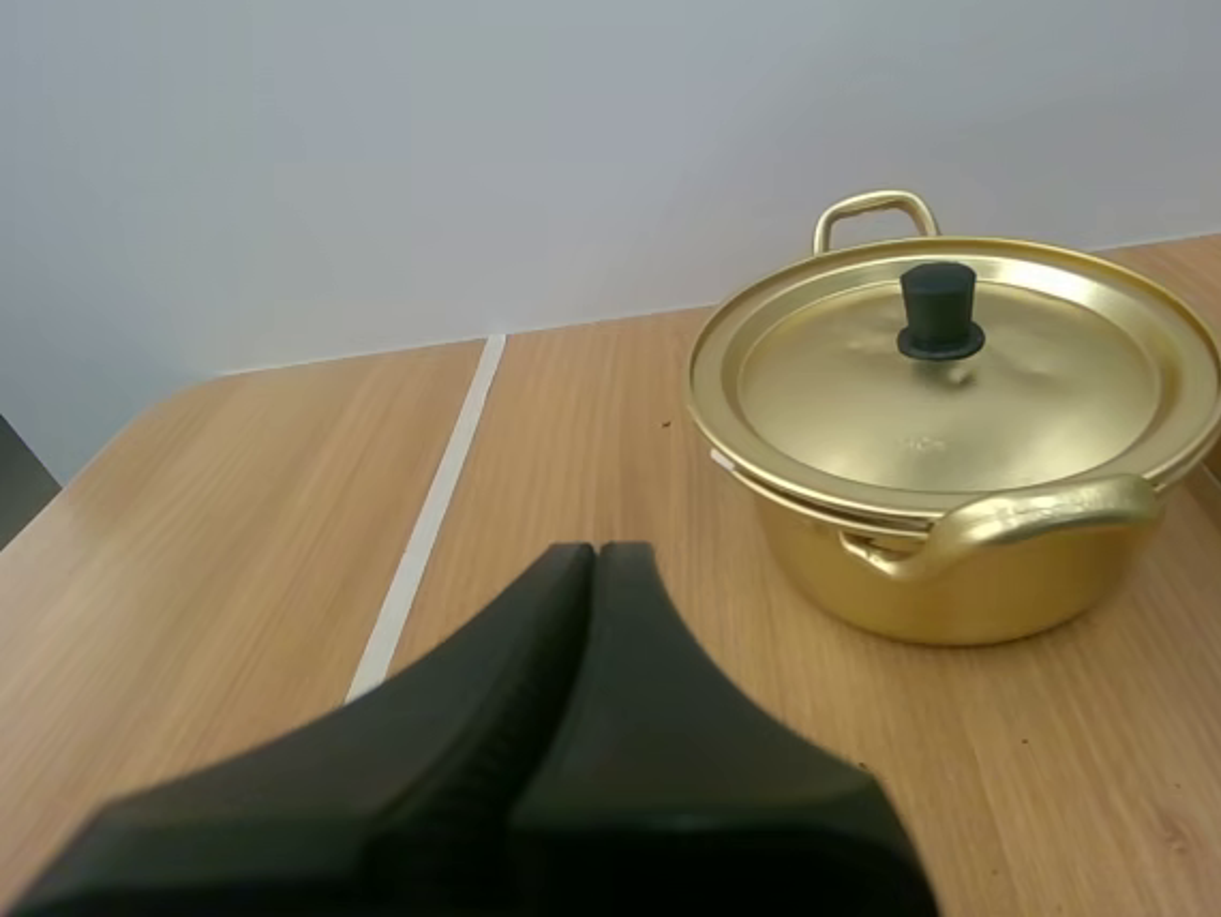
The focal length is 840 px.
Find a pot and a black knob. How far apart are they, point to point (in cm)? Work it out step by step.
Pot: pixel (958, 423), depth ≈ 24.6 cm
Black knob: pixel (939, 290), depth ≈ 25.8 cm
Gap in the image plane ≈ 4.1 cm
Depth gap = 25.8 − 24.6 = 1.2 cm
Total distance = √(gap in the image plane² + depth gap²) = √(4.1² + 1.2²) = 4.3 cm
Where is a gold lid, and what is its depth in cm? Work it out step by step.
Position in the image: (1097, 376)
Edges: (726, 303), (1194, 462)
Apparent size = √((1194 − 726)² + (462 − 303)²) = 494 px
Physical size ≈ 16.8 cm
Distance from the camera = focal length × physical size ÷ apparent size = 840 × 16.8 ÷ 494 = 28.6 cm
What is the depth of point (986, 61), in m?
0.422
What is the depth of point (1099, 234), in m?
0.469
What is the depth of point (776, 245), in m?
0.474
